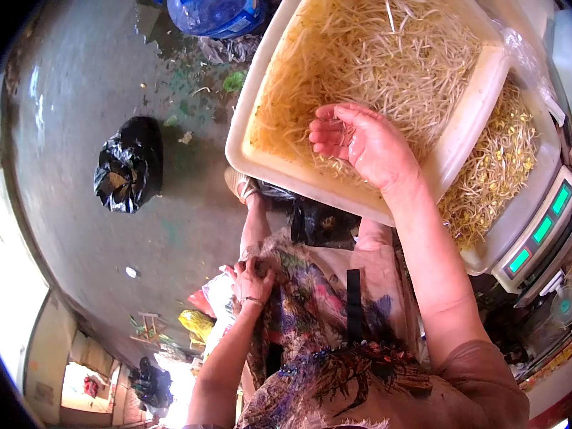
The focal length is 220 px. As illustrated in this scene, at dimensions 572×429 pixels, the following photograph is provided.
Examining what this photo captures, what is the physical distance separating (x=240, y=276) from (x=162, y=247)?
876mm

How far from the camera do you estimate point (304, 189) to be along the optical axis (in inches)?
10.97

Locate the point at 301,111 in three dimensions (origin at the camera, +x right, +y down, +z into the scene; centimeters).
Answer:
(1.8, -13.5, 26.4)

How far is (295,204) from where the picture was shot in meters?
0.678

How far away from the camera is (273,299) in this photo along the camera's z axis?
0.477 meters

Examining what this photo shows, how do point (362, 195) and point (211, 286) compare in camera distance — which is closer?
point (362, 195)

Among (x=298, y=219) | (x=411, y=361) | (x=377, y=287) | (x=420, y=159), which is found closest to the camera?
(x=411, y=361)

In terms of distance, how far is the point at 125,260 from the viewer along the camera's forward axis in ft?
3.898

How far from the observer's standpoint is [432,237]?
0.228 m

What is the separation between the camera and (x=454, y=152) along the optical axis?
9.22 inches

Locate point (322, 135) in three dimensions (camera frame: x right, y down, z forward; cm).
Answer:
(4.7, -10.3, 27.1)

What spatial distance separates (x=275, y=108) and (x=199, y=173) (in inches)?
26.97

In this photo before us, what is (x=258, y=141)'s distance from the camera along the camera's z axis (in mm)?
286

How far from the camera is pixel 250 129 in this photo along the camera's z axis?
27.6cm

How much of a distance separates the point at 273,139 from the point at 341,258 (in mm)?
376

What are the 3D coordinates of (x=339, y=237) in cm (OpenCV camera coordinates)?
(26.2, 11.2, 105.7)

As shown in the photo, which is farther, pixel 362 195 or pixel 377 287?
pixel 377 287

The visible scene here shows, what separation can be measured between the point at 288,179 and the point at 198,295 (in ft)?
4.076

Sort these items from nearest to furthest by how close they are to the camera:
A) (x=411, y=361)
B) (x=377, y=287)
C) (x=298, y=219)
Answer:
(x=411, y=361) < (x=377, y=287) < (x=298, y=219)

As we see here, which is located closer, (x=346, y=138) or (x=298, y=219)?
(x=346, y=138)

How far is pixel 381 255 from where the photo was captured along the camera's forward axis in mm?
457

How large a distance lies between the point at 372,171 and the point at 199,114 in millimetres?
708

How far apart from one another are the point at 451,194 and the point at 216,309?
3.106ft
